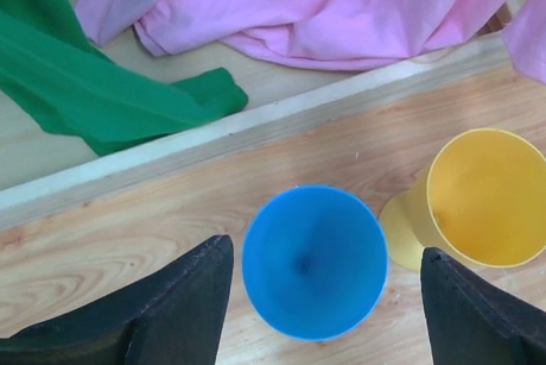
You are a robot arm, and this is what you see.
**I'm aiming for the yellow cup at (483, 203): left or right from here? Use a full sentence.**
Measured against the claw, the yellow cup at (483, 203) lies right.

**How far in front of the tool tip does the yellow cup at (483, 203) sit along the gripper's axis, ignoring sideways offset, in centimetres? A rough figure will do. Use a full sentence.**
The forward distance from the fingertips along the approach axis to the yellow cup at (483, 203) is 14 cm.

